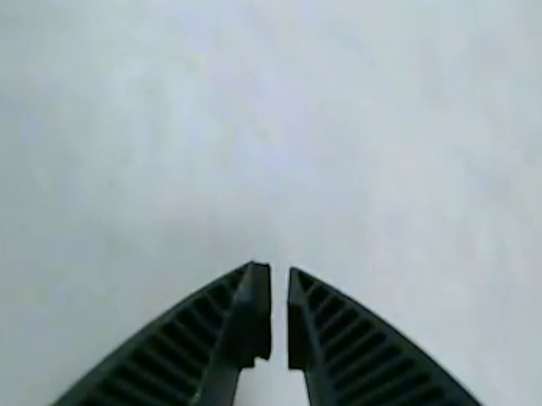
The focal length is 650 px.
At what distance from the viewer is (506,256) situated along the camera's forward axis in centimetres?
15.2

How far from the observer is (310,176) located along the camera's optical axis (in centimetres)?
16.4

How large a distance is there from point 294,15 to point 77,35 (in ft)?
0.199

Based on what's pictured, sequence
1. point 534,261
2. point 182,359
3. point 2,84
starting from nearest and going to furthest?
point 182,359 < point 534,261 < point 2,84

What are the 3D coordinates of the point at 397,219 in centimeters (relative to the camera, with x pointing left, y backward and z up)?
(-3.1, -15.8, -0.4)

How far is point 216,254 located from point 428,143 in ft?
0.196

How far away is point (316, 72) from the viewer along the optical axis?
169 millimetres

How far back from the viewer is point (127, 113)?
0.574ft

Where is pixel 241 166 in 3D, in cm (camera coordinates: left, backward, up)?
(0.8, -16.7, 0.9)

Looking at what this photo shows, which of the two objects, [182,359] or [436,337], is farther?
[436,337]

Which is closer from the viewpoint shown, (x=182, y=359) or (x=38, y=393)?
(x=182, y=359)

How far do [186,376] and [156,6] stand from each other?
0.373ft

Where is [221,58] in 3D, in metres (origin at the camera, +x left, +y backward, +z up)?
(0.013, -0.174, 0.039)

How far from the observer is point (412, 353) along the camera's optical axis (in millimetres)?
103

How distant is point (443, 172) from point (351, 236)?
28 mm

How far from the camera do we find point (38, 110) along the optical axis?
179mm

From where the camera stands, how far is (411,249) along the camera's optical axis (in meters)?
0.156

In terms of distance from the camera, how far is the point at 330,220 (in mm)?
161

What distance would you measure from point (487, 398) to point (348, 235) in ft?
0.161

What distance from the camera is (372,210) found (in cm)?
16.0

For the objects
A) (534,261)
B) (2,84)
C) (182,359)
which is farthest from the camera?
(2,84)

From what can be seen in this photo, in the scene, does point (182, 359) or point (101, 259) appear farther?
point (101, 259)

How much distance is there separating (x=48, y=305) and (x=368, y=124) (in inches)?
3.66
